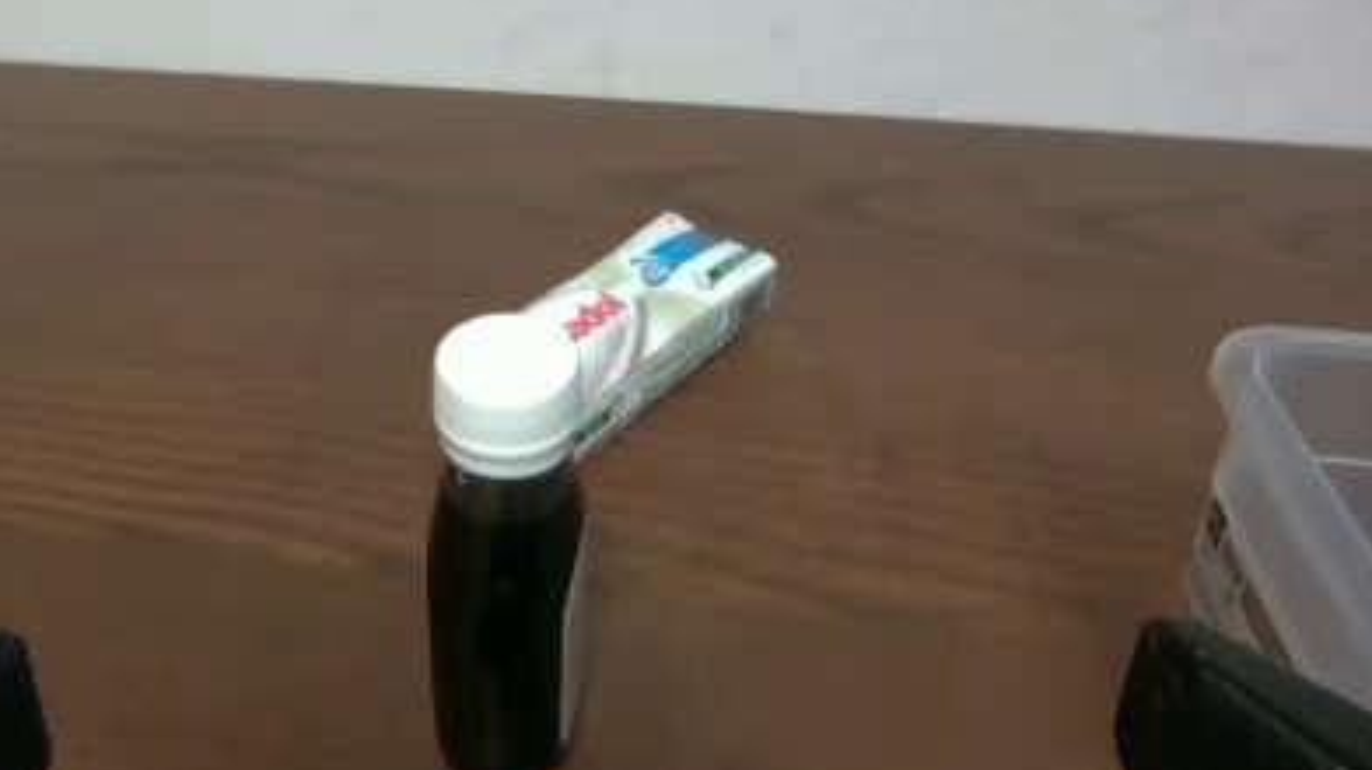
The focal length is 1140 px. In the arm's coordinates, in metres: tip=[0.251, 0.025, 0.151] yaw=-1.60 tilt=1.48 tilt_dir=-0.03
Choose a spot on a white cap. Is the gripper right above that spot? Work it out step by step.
White cap: at (509, 393)
Spot straight below the gripper: below the image
Offset right in the image ~ -0.006 m
Offset up in the image ~ 0.117 m
Image right, in the arm's axes = (cos(yaw), sin(yaw)) = (cos(-1.60), sin(-1.60)) = (-0.029, -1.000)
Image up, in the arm's axes = (-sin(yaw), cos(yaw)) = (1.000, -0.029)
Move = offset right * image right + offset up * image up = -0.006 * (-0.029, -1.000) + 0.117 * (1.000, -0.029) = (0.117, 0.003) m
Goal = tip + move = (0.251, 0.025) + (0.117, 0.003) = (0.368, 0.028) m
Distance to move = sqrt(0.117**2 + 0.003**2) = 0.117 m
Lined up (within 0.02 m)? 0.117 >= 0.02, so no
